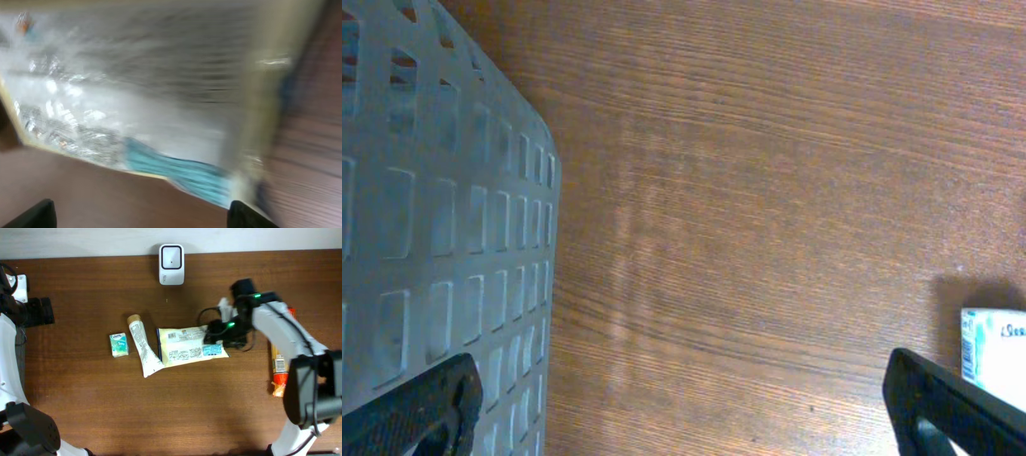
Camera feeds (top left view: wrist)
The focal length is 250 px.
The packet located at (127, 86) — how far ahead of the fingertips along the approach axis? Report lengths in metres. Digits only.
0.086
